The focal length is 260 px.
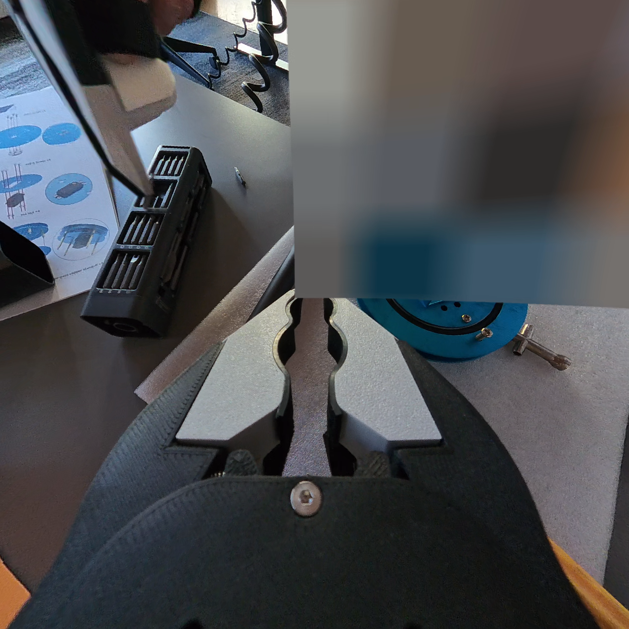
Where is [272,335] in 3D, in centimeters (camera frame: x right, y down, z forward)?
(-1.6, 0.8, 9.8)

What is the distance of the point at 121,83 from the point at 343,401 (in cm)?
21.8

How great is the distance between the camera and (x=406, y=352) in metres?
0.09

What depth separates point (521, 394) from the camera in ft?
0.59

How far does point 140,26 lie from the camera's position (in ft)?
0.47

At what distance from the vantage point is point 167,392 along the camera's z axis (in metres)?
0.08

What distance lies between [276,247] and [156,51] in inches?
5.37

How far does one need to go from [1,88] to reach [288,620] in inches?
108.18

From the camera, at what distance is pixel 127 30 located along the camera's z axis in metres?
0.14

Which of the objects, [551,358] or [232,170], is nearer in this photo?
[551,358]

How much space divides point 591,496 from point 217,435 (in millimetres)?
223

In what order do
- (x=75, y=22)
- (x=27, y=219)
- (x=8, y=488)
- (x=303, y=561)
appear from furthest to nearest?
(x=27, y=219) → (x=8, y=488) → (x=75, y=22) → (x=303, y=561)

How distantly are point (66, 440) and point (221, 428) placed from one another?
0.17 m

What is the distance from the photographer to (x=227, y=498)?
0.165ft

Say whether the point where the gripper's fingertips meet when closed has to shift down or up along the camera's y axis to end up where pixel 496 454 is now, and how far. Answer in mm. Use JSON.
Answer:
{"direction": "down", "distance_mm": 47}

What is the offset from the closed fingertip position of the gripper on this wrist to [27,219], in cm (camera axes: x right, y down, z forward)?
(-26.0, -7.2, 8.7)

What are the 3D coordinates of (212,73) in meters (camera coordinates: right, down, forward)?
(-0.648, -1.528, 1.676)

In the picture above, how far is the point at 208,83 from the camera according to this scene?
1.46m

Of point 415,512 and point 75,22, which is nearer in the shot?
point 415,512

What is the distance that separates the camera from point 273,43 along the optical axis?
5.364 ft

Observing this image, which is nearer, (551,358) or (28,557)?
(28,557)

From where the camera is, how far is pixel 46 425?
0.17m

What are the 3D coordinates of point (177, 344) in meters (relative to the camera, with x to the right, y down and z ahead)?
(-0.102, 0.023, 0.196)

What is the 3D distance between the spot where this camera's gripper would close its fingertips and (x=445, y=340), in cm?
9.1

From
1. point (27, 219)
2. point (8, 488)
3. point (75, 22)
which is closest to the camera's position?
point (75, 22)

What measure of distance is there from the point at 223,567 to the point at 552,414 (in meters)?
0.22

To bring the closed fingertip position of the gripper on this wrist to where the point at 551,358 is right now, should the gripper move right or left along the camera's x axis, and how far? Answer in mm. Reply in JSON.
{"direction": "right", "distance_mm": 166}
